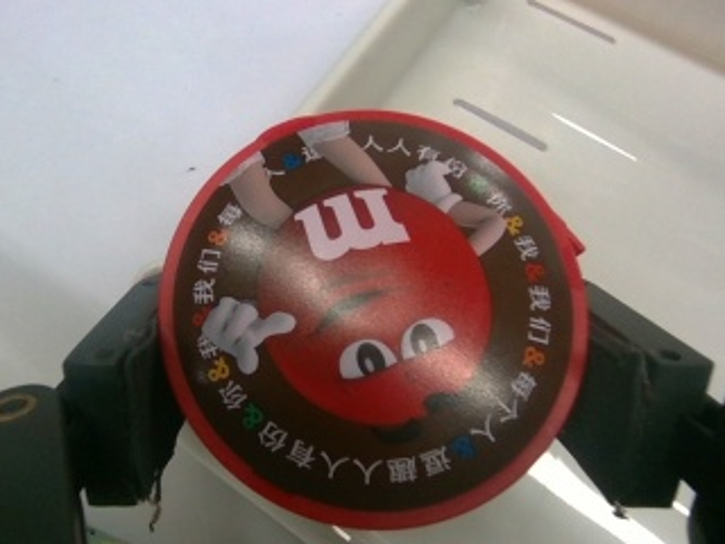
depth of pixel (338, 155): 3.2 inches
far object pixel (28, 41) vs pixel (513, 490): pixel (28, 41)
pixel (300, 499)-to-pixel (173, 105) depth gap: 4.2 inches
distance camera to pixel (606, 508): 5.5 inches
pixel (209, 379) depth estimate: 2.8 inches
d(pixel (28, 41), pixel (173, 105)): 2.7 inches
